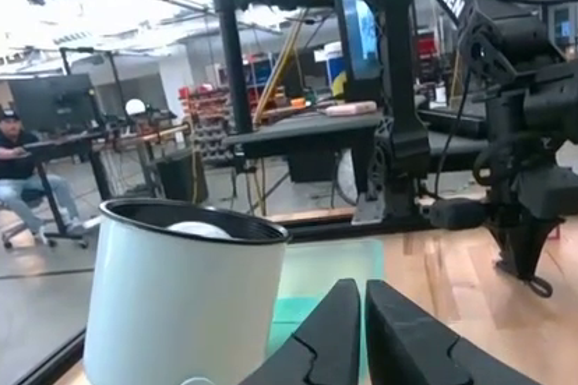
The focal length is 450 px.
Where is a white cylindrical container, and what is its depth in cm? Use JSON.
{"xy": [184, 285], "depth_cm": 22.8}
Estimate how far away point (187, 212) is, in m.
0.310
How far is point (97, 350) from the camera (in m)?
0.232
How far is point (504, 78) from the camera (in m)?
0.459
